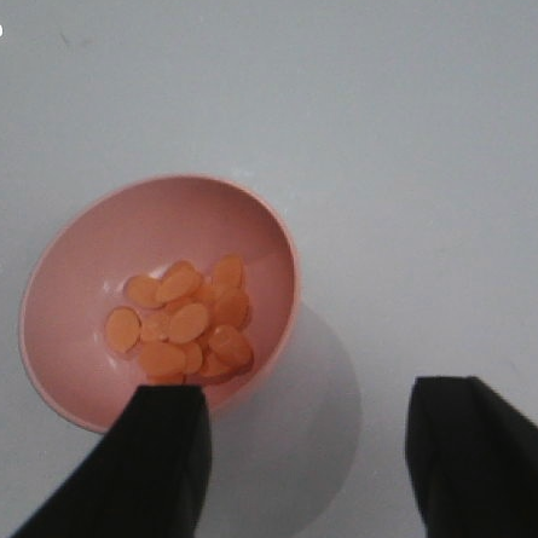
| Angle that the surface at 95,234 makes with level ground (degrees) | 66 |
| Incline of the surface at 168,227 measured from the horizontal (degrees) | 62 |
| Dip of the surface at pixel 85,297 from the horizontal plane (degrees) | 61 |
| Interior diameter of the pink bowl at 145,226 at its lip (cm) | 13.1 |
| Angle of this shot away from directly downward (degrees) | 30 |
